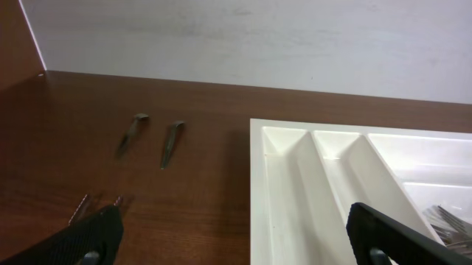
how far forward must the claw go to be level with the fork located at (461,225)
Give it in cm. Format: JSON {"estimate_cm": 13.6}
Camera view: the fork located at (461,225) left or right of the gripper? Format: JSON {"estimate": "right"}
